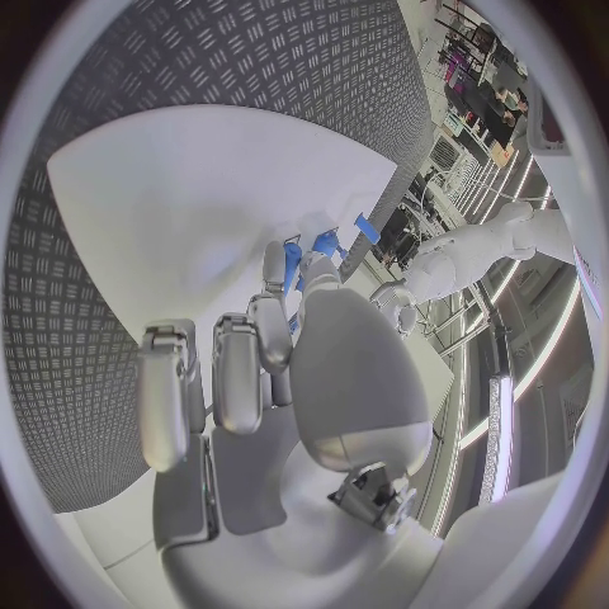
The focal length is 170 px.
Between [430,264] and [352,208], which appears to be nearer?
[352,208]

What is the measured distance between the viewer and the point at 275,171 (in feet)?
0.296

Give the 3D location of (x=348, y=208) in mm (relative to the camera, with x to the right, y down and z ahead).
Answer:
(65, -98, 201)

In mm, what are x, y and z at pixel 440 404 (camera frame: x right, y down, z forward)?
(1103, 621, 951)

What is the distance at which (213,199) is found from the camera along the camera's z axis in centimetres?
7.3

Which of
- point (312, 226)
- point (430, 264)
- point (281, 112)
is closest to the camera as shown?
point (281, 112)

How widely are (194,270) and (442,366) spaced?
1.632 metres

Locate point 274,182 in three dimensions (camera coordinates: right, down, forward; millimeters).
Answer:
(-14, -60, 95)

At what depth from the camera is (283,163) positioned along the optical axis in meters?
0.090

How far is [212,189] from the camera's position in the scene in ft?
0.226

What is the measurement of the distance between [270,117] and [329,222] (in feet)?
0.345

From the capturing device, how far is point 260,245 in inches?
4.92

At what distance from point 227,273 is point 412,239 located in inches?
76.42

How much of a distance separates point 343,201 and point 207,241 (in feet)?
0.503

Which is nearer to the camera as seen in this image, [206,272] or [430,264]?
[206,272]

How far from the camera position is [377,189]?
9.55 inches

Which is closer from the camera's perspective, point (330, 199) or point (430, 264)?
point (330, 199)

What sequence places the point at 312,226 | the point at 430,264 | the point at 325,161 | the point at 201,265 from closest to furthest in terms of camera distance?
the point at 201,265 < the point at 325,161 < the point at 312,226 < the point at 430,264

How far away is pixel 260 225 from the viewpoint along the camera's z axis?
11.1 centimetres

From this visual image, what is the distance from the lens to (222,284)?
11.9 cm

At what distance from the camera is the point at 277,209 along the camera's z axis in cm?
11.3

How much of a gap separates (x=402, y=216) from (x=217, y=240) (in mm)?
1854
